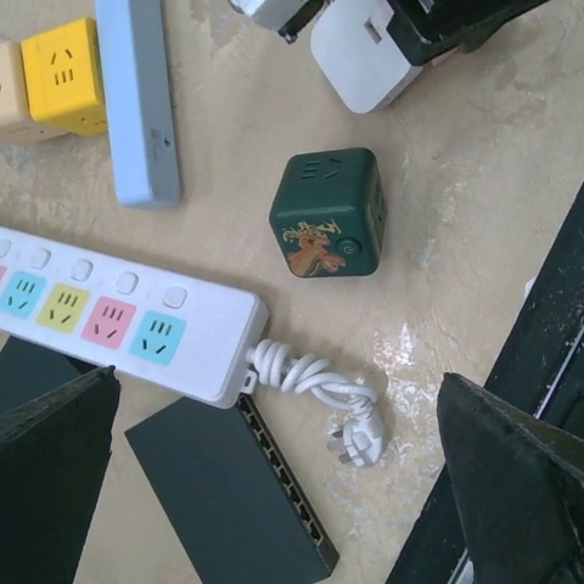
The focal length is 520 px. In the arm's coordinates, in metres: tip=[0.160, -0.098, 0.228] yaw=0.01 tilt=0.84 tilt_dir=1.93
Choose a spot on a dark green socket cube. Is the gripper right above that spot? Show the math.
Dark green socket cube: at (329, 213)
Where the gripper would land: (404, 314)
Offset right in the picture ~ -0.029 m
Offset up in the picture ~ 0.060 m
Picture right, in the arm's axes = (cos(yaw), sin(yaw)) = (cos(0.01), sin(0.01)) = (1.000, 0.010)
Picture up, in the arm's axes = (-sin(yaw), cos(yaw)) = (-0.010, 1.000)
Move = offset right * picture right + offset up * picture up = -0.029 * (1.000, 0.010) + 0.060 * (-0.010, 1.000) = (-0.030, 0.060) m
Target = tip + move = (0.160, -0.098) + (-0.030, 0.060) = (0.130, -0.038) m
Length of the move = sqrt((-0.030)**2 + 0.060**2) = 0.067 m
Lined up (within 0.02 m)? 0.067 >= 0.02, so no
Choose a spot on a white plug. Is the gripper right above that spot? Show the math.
White plug: at (360, 60)
Where the gripper would land: (404, 314)
Offset right in the picture ~ -0.021 m
Offset up in the picture ~ 0.154 m
Picture right, in the arm's axes = (cos(yaw), sin(yaw)) = (cos(0.01), sin(0.01)) = (1.000, 0.010)
Picture up, in the arm's axes = (-sin(yaw), cos(yaw)) = (-0.010, 1.000)
Move = offset right * picture right + offset up * picture up = -0.021 * (1.000, 0.010) + 0.154 * (-0.010, 1.000) = (-0.023, 0.154) m
Target = tip + move = (0.160, -0.098) + (-0.023, 0.154) = (0.137, 0.056) m
Length of the move = sqrt((-0.023)**2 + 0.154**2) = 0.156 m
Lined up (within 0.02 m)? 0.156 >= 0.02, so no
